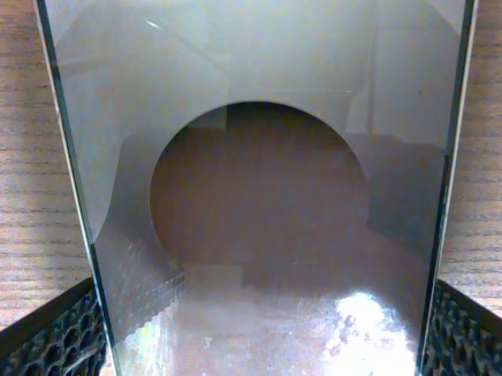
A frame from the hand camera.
**Question:** Would you say the phone is less than 0.08 metres from the gripper's fingertips? Reply YES or NO.
**Answer:** YES

